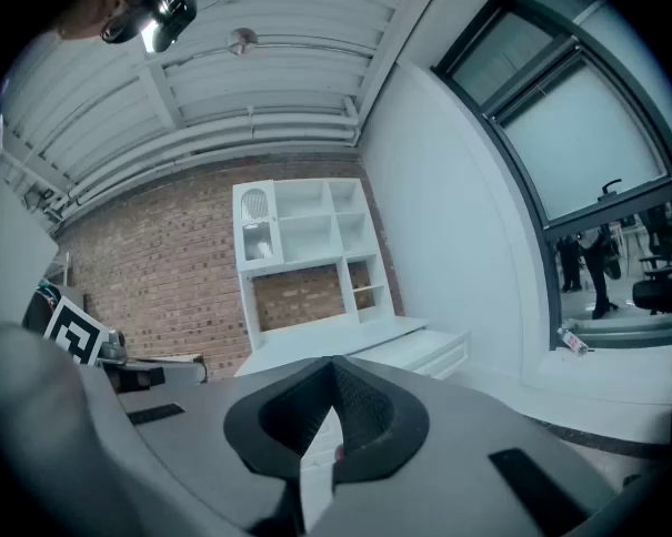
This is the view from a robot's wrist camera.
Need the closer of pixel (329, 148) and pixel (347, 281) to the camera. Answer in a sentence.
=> Of pixel (329, 148) and pixel (347, 281), the shallower in depth is pixel (347, 281).
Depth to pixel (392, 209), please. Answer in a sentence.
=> From the viewpoint of this photo, pixel (392, 209) is 1.395 m away.
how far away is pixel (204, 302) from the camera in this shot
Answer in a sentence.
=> In camera coordinates, pixel (204, 302) has a depth of 1.096 m.
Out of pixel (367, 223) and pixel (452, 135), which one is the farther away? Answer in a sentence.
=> Checking pixel (367, 223) against pixel (452, 135), the farther from the camera turns out to be pixel (367, 223).
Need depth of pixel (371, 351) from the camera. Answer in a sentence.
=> In this image, the depth of pixel (371, 351) is roughly 0.724 m.
